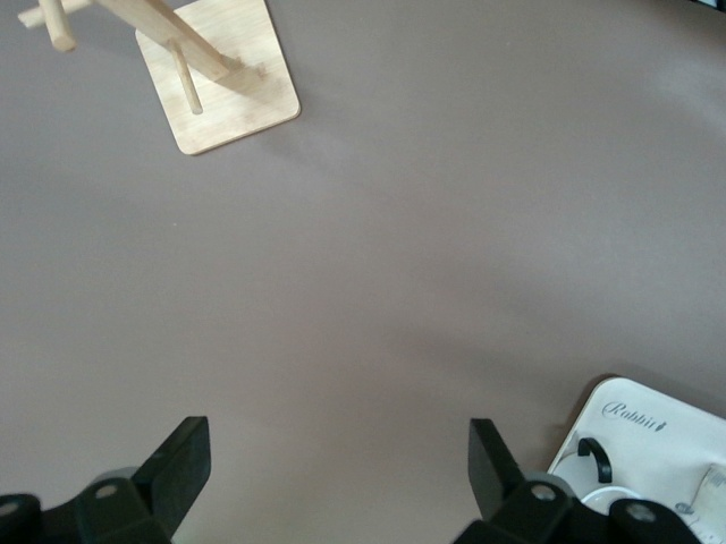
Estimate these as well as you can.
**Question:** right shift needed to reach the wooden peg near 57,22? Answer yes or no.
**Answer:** no

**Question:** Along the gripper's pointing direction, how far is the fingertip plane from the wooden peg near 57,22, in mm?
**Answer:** about 74 millimetres

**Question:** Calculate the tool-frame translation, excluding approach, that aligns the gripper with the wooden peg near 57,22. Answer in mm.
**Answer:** left by 147 millimetres; up by 186 millimetres

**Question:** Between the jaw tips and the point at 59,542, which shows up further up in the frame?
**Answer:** the jaw tips

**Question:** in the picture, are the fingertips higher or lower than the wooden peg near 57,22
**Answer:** lower

